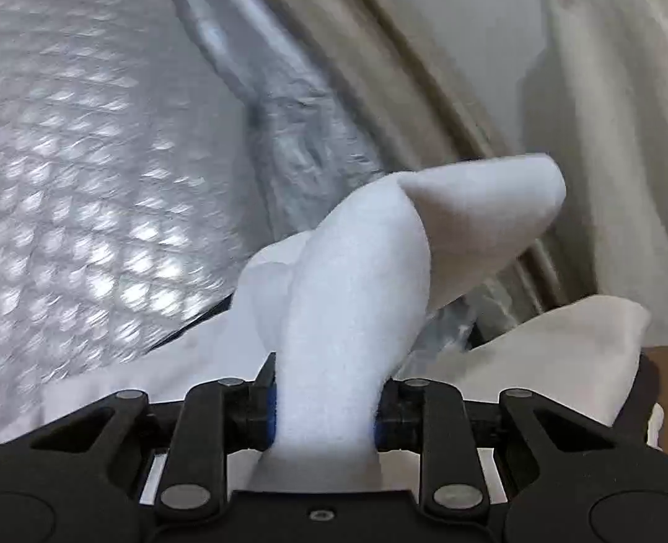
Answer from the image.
Q1. Tell me how far into the scene the quilted foil panel at (x=18, y=139) sits, measured from the camera. [centimeters] Number only. If it isn't there, say 'absent'.
A1. 67.3

Q2. Estimate the true distance between pixel (x=90, y=83) and pixel (x=141, y=175). [centimeters] Number only.
A2. 23.3

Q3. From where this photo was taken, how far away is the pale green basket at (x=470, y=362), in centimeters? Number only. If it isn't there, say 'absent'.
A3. absent

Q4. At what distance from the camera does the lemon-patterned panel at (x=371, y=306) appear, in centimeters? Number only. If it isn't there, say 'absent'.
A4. absent

